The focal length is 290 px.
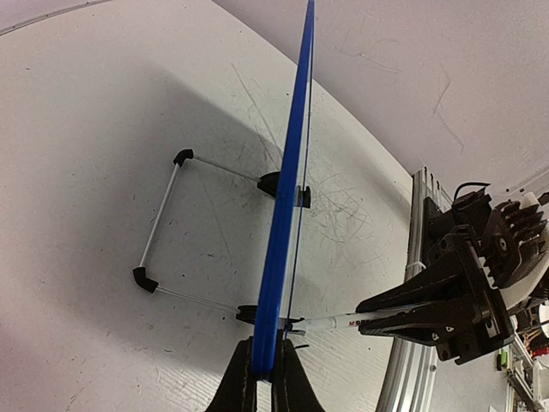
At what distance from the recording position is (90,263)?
0.213 meters

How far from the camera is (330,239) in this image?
38.3 cm

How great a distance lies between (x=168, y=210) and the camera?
0.279m

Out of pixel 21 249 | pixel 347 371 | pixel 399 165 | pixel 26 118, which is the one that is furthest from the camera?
pixel 399 165

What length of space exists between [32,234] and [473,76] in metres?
0.745

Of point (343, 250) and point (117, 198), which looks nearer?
point (117, 198)

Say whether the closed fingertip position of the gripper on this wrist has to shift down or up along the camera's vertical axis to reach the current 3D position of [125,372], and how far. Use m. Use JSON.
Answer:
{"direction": "down", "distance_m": 0.085}

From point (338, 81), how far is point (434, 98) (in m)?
0.220

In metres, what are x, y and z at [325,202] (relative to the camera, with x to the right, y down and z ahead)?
(0.084, 0.003, 0.414)

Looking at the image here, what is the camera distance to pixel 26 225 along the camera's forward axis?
0.192 metres

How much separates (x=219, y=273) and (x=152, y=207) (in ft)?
0.302

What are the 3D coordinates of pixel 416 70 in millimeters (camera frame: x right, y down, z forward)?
(314, -273, 518)

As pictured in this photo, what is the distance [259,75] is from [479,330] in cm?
49.3

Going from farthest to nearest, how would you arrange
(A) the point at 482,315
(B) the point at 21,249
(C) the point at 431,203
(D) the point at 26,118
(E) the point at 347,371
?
1. (C) the point at 431,203
2. (E) the point at 347,371
3. (D) the point at 26,118
4. (B) the point at 21,249
5. (A) the point at 482,315

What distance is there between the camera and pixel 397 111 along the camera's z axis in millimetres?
591

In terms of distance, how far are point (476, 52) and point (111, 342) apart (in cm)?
72.7

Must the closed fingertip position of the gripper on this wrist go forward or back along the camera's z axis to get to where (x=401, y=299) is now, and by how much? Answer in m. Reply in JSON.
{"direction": "forward", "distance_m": 0.085}

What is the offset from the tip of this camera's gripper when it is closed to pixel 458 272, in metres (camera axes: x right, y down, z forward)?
(0.133, -0.002, 0.076)

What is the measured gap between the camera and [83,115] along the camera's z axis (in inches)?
10.68

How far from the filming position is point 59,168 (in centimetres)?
23.3

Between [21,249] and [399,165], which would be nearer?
[21,249]

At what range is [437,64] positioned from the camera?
0.488 meters

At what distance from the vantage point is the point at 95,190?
0.245m

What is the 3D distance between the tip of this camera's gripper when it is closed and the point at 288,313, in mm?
210

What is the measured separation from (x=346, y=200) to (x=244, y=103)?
0.218 metres

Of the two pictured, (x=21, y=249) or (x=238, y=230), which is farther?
(x=238, y=230)

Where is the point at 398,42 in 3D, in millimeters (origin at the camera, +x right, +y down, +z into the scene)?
(270, -324, 498)
